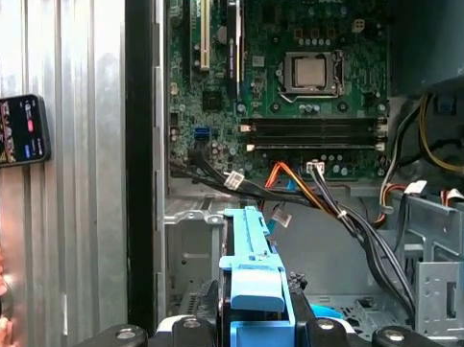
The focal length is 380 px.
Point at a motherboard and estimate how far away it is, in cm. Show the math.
Position in the image: (278, 53)
Edges: (170, 70), (385, 70)
Span in the image = 385 - 170 = 215 px
Actual span: about 24.1 cm
Depth = focal length * actual span / span in the image = 380 * 24.1 / 215 = 42.6 cm
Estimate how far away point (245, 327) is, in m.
0.12
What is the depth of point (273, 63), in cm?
42.5
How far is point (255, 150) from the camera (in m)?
0.42
